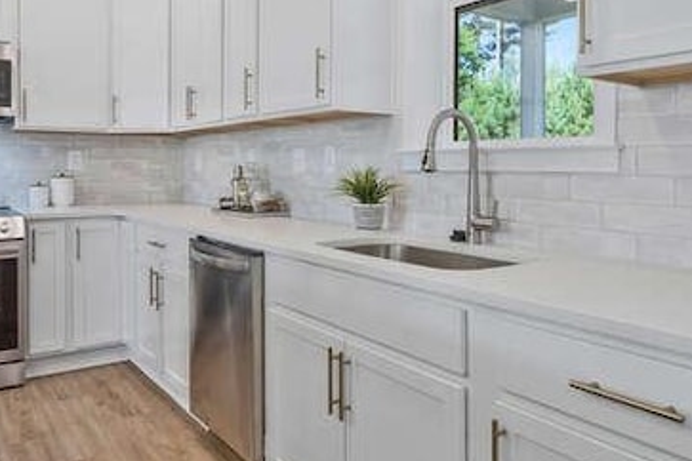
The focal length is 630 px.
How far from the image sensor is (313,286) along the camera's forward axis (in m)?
1.94

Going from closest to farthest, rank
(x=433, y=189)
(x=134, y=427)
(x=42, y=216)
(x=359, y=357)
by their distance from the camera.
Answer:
(x=359, y=357) → (x=433, y=189) → (x=134, y=427) → (x=42, y=216)

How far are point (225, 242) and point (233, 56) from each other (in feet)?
3.62

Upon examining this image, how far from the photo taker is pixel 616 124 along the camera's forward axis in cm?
173

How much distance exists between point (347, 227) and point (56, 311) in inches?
71.0

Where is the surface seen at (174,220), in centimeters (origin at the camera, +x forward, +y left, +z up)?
(301, 83, 6)

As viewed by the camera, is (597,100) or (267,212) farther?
(267,212)

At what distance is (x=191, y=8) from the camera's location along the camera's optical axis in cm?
351

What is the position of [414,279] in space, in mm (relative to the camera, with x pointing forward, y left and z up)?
(1518, -164, -113)

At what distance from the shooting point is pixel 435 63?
240 centimetres

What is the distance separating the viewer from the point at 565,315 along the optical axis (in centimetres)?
115

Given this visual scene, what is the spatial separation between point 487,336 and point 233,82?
84.6 inches

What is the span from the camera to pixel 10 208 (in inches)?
148

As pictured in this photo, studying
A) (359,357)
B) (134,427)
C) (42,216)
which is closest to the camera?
(359,357)

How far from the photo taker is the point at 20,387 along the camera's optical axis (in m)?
3.31

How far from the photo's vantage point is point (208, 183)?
405cm

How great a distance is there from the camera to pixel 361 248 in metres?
2.24

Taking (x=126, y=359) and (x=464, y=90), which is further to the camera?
(x=126, y=359)

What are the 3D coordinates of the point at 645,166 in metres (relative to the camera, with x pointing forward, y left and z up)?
(1.67, -0.80, 0.17)

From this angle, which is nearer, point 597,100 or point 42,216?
point 597,100

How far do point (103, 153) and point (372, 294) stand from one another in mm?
3032

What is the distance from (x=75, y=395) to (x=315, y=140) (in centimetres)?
176

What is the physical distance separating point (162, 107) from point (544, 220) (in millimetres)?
2731
